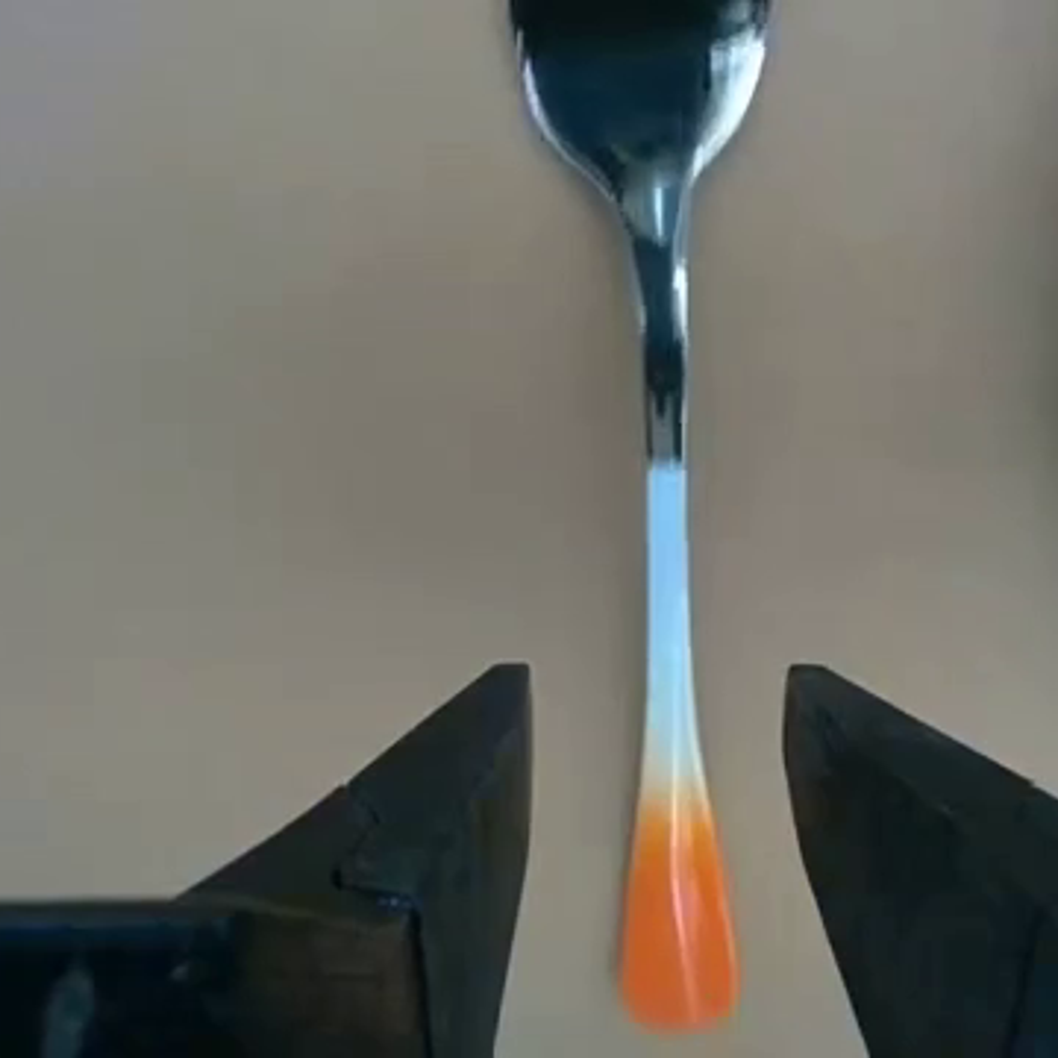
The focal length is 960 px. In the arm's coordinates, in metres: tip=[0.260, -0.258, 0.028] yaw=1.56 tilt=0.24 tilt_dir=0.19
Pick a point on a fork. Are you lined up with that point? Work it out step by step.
Fork: at (659, 486)
Where the gripper would land: (626, 511)
Offset right in the image ≈ 0.005 m
Offset up in the image ≈ 0.005 m
Image right, in the arm's axes = (cos(yaw), sin(yaw)) = (cos(1.56), sin(1.56)) = (0.011, 1.000)
Image up, in the arm's axes = (-sin(yaw), cos(yaw)) = (-1.000, 0.011)
Move = offset right × image right + offset up × image up = 0.005 × (0.011, 1.000) + 0.005 × (-1.000, 0.011) = (-0.005, 0.005) m
Target = tip + move = (0.260, -0.258) + (-0.005, 0.005) = (0.255, -0.253) m
Distance to move = √((-0.005)² + 0.005²) = 0.007 m
Lined up (within 0.02 m)? 0.007 < 0.02, so yes
